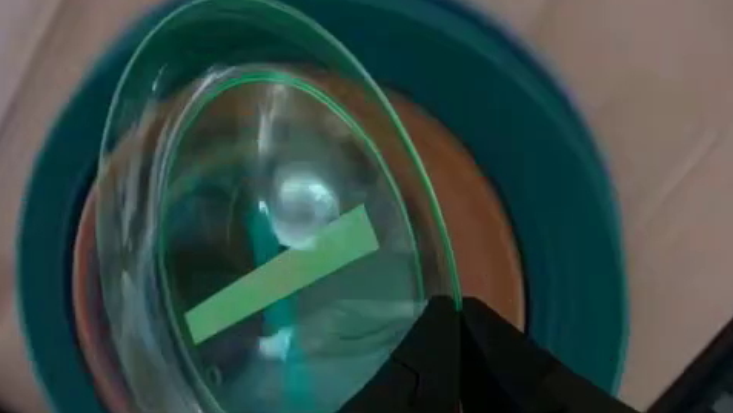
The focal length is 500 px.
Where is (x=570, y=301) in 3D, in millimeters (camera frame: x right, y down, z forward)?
(77, 36, 179)

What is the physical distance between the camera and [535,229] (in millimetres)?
185

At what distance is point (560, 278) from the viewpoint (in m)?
0.181

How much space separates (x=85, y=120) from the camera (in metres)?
0.211

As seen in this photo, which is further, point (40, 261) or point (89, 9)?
point (89, 9)

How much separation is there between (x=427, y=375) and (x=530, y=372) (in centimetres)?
1.4

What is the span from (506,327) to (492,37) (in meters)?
0.133

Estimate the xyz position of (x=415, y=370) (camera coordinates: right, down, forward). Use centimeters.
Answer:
(0.7, 2.3, 6.8)

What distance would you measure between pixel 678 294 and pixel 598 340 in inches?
2.42

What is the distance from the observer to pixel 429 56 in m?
0.188

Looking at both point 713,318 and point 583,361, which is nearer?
point 583,361

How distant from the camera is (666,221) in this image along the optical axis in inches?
7.97

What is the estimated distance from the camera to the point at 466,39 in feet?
0.598

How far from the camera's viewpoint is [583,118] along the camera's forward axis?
20.5 cm

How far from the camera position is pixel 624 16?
19.8 centimetres

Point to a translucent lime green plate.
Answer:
(268, 218)

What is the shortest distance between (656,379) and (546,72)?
0.481 feet

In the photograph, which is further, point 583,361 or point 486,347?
point 583,361
